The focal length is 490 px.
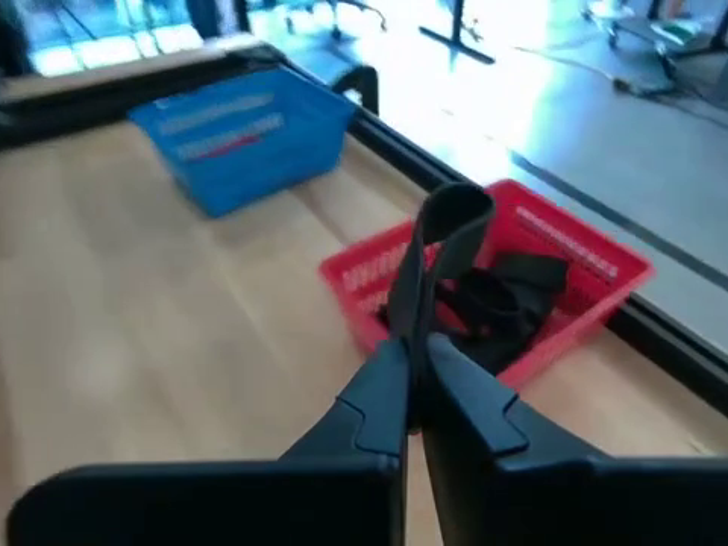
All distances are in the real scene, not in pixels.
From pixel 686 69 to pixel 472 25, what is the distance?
1.352 metres

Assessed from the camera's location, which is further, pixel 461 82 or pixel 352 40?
pixel 352 40

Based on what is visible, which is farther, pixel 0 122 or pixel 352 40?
pixel 352 40

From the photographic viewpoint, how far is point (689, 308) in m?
1.480

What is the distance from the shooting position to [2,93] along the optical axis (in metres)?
0.515

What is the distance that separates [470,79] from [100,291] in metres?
2.738

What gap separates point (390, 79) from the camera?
108.20 inches

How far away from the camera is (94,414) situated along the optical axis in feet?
0.869

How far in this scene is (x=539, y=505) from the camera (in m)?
0.046

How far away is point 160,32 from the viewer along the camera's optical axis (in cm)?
291.8

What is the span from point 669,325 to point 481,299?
11.0 cm

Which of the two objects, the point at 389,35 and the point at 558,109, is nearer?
the point at 558,109

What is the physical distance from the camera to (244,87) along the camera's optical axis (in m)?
0.455

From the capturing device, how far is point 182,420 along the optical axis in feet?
0.859

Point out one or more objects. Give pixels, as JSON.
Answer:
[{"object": "black rubber band", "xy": [437, 260]}]

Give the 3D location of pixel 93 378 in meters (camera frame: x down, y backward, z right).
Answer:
(0.060, -0.282, -0.154)

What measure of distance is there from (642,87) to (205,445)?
3.053 meters

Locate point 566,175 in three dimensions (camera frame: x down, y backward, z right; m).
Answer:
(-0.404, -2.017, 0.838)
